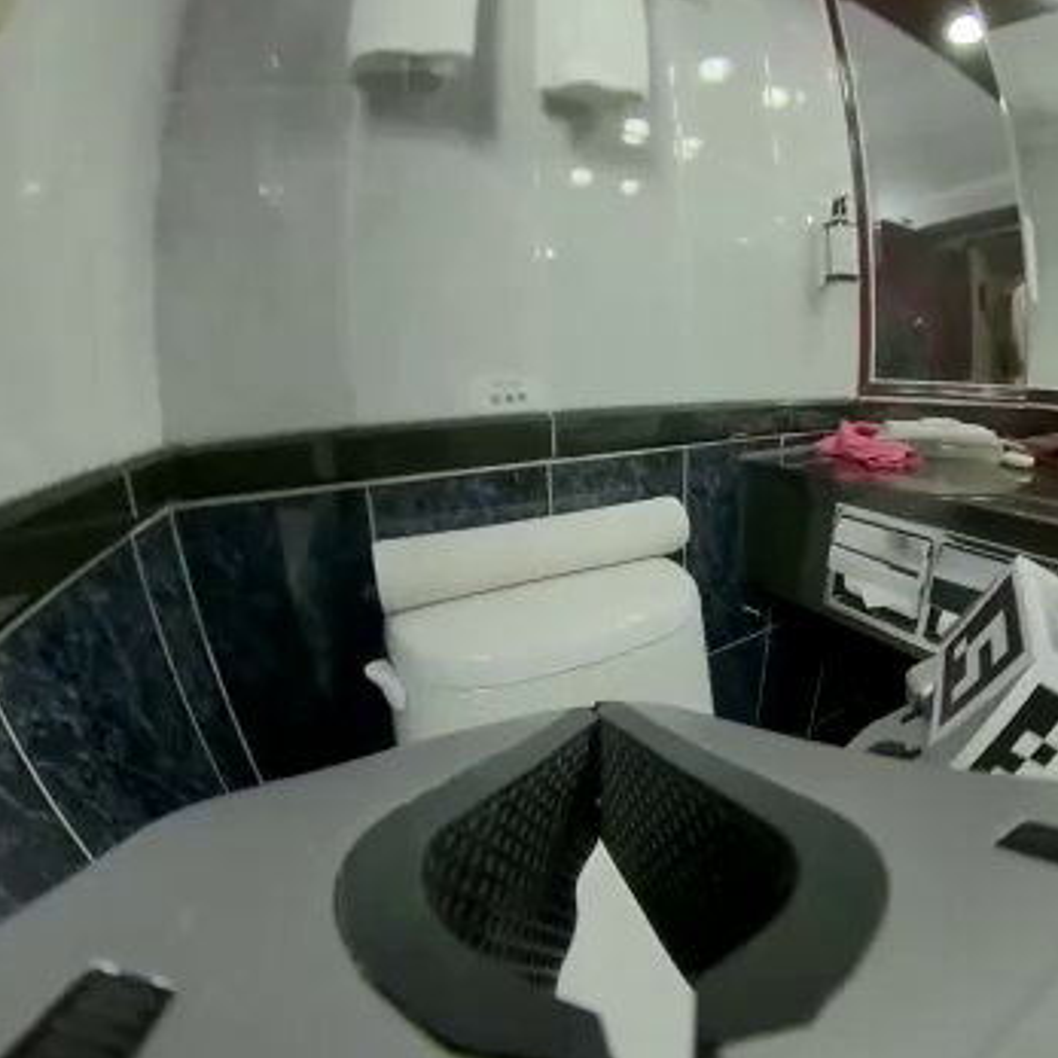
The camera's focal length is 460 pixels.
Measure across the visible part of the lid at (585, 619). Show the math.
Real size ≈ 33.7 cm
Edges: (395, 661), (696, 595)
Size in the image = √((696 - 395)² + (661 - 595)²) = 308 px
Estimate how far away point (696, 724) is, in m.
0.096
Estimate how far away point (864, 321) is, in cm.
86.9
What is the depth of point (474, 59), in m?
0.460
